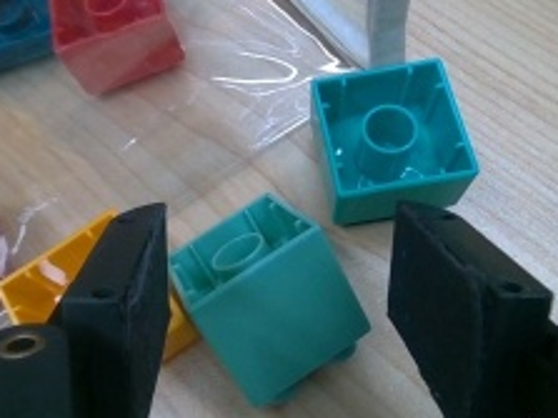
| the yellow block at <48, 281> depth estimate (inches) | 5 |
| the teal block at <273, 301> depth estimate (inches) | 4 |
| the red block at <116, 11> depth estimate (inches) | 6 |
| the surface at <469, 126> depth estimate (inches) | 6 |
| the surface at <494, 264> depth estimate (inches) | 3 |
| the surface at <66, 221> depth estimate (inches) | 6 |
